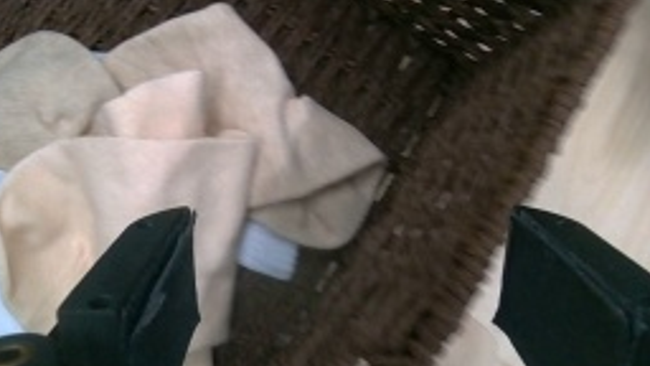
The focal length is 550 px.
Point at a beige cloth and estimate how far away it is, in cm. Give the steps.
Location: (204, 141)
Endpoints: (19, 319), (272, 55)
Size in the image = sqrt((272 - 19)^2 + (319 - 55)^2) = 366 px
True size ≈ 13.8 cm
Depth = focal length * true size / size in the image = 550 * 13.8 / 366 = 20.7 cm
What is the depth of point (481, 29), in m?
0.237
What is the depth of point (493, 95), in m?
0.207
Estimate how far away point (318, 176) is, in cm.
22.3
